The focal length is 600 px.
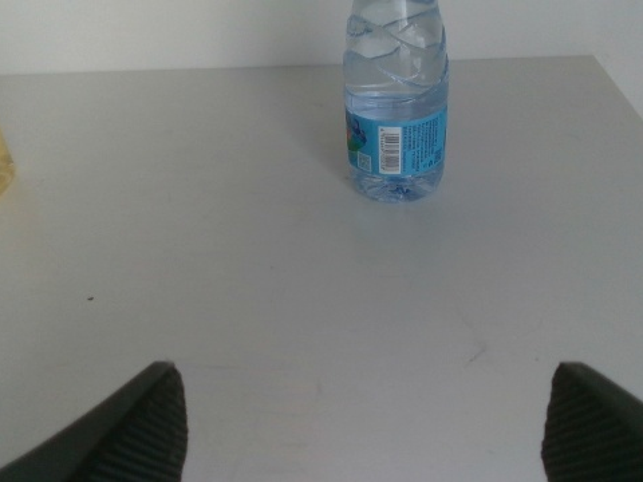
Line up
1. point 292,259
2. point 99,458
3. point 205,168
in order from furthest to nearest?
1. point 205,168
2. point 292,259
3. point 99,458

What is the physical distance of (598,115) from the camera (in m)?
0.501

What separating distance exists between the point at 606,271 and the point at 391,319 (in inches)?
5.01

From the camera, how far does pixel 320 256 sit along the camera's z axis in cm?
36.8

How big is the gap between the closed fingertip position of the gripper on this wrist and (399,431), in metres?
0.154

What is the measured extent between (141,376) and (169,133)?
437mm

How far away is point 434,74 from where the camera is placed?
14.36 inches

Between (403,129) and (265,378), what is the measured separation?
176 mm

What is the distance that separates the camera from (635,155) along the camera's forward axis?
0.446m

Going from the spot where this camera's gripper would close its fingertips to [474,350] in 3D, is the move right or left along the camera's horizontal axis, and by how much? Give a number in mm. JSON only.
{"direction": "right", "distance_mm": 67}

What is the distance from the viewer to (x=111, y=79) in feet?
2.057

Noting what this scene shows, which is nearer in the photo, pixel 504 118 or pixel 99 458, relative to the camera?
pixel 99 458

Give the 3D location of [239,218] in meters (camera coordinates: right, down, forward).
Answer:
(-0.055, -0.015, 0.407)

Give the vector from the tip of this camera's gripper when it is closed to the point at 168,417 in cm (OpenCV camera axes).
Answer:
(-3.5, -0.1, -1.1)

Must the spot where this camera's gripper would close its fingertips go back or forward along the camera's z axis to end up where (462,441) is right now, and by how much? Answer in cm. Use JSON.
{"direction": "forward", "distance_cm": 13.8}

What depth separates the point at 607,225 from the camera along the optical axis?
0.376 m

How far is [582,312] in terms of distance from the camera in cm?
31.6

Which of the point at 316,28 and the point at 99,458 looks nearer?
the point at 99,458

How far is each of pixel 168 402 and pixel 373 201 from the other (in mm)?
320

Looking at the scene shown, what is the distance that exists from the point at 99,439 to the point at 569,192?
1.269ft

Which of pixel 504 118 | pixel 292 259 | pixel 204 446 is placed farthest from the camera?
pixel 504 118

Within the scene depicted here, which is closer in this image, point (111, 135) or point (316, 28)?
point (111, 135)

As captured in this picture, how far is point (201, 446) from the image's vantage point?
0.861ft

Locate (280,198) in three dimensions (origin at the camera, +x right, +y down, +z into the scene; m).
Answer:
(-0.029, -0.030, 0.424)

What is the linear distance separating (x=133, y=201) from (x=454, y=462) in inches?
11.37

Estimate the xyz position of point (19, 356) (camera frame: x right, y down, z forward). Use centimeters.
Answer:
(-15.5, 5.9, 31.3)

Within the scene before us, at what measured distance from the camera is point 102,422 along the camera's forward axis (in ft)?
0.297
